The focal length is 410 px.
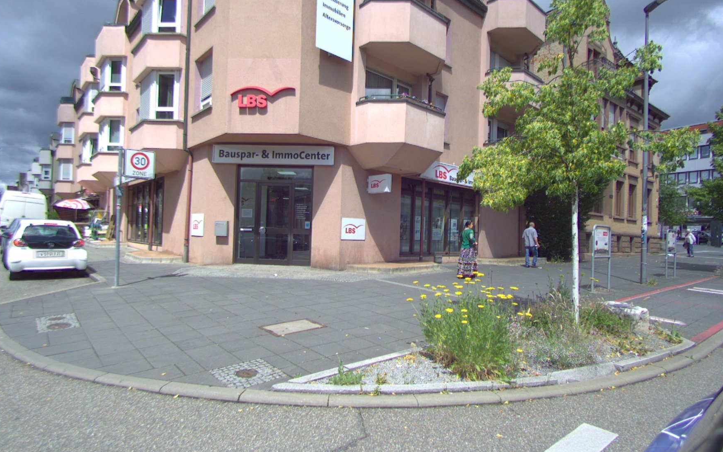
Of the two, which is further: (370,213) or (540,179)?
(370,213)

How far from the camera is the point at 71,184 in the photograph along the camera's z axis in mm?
31052

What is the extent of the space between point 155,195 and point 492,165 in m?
15.6

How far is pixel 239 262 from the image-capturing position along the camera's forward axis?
40.0ft

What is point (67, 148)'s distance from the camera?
102ft

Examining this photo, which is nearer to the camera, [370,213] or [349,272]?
[349,272]

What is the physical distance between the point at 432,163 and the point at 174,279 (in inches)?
347

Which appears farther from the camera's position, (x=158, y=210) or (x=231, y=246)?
(x=158, y=210)

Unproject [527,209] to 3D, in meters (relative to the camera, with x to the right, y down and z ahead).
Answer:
(7.93, -0.74, 19.87)

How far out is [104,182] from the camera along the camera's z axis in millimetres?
20318

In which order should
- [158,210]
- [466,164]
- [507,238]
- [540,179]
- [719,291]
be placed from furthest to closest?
[507,238]
[158,210]
[719,291]
[466,164]
[540,179]

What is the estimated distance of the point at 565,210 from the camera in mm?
18570

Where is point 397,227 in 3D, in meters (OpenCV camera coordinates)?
(1.21, 0.06, 13.70)

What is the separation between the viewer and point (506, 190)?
4.68 meters

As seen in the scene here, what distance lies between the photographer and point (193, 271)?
426 inches

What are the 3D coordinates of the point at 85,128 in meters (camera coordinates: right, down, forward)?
(-15.39, -5.24, 22.31)

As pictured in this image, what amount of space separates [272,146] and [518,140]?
7743 millimetres

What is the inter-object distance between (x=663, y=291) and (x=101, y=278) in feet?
45.6

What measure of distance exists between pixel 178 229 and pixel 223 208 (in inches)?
111

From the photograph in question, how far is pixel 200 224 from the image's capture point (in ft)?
40.5

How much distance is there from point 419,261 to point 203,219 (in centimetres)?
701

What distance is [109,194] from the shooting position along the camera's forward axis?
2232 cm

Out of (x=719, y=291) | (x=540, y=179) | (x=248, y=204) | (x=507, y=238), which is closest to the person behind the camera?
(x=540, y=179)
